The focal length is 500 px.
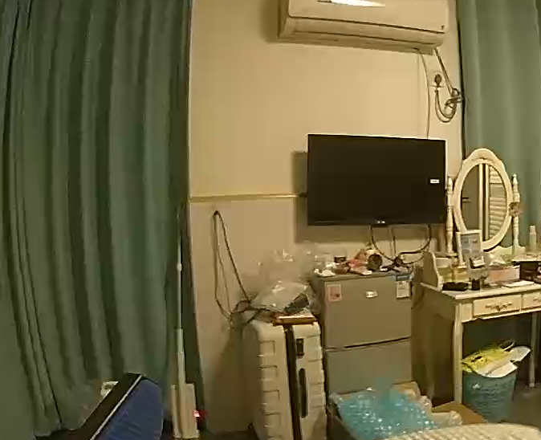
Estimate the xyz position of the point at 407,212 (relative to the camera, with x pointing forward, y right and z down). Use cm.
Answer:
(236.2, 66.8, -3.9)

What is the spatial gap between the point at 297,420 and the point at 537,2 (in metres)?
2.68

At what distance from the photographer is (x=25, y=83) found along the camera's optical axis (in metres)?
2.11

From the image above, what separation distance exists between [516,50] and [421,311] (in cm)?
158.7

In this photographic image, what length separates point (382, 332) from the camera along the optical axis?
2.02 m

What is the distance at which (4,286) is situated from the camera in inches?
80.90

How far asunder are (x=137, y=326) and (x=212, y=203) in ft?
2.24

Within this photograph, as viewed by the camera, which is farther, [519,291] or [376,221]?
[376,221]

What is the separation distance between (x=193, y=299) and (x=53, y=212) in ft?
2.56

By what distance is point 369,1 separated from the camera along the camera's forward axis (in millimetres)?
2214

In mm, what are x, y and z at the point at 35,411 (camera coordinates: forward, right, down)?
(2070, -1173, 882)

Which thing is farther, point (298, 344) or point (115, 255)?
point (115, 255)

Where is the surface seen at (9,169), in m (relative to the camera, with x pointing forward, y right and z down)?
(2.058, -1.224, -0.236)

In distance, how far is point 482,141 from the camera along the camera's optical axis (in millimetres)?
2430

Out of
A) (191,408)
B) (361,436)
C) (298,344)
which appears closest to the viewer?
(361,436)

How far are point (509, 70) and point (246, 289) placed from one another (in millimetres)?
1840

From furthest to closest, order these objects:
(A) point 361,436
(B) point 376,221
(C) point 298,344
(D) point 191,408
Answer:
(B) point 376,221, (D) point 191,408, (C) point 298,344, (A) point 361,436

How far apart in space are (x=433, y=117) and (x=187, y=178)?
1.28 meters

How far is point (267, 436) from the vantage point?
1.94m

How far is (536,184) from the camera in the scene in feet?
8.08

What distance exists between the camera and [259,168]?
2.31 m

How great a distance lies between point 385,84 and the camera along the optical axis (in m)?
2.40

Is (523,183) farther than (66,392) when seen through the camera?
Yes
